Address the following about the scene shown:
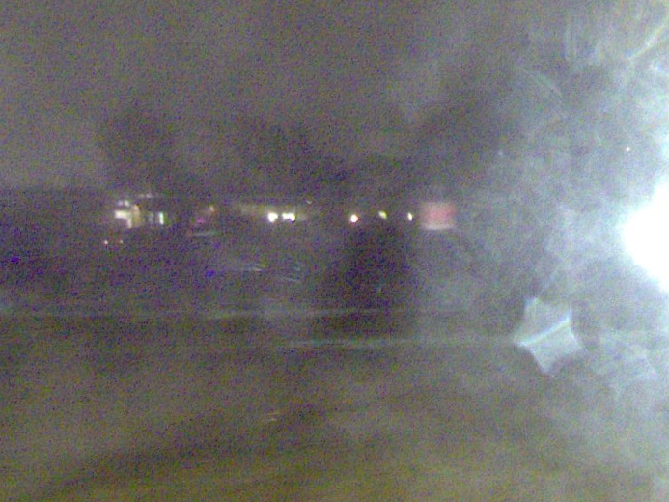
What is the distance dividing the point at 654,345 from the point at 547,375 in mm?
2997

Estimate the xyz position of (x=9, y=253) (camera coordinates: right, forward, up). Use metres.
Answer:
(-5.08, 15.84, -0.03)

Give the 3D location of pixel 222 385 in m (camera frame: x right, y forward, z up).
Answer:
(-0.93, 8.38, -1.11)

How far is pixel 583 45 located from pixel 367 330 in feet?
46.5

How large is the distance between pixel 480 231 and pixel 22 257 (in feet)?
25.3

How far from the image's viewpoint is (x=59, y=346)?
32.9 feet

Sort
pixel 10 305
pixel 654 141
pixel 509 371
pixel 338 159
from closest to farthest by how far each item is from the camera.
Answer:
1. pixel 509 371
2. pixel 10 305
3. pixel 654 141
4. pixel 338 159

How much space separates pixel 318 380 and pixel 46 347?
3.02 meters

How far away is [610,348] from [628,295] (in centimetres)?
880

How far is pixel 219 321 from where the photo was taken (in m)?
14.2

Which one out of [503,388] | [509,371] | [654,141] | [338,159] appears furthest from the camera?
[338,159]

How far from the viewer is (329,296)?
16.2 metres

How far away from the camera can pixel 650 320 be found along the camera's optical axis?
13901 mm

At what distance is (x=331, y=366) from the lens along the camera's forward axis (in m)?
9.43

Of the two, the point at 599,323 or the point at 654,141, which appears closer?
the point at 599,323

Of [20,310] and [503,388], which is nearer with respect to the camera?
[503,388]

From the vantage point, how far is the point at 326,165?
80281mm

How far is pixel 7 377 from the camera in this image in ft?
28.6

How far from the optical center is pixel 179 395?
8033 millimetres

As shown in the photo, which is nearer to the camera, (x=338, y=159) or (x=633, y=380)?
(x=633, y=380)

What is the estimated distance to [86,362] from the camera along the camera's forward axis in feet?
31.2

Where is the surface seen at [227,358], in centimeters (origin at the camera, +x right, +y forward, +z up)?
(-106, 994, -105)

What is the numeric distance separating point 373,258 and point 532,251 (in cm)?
494
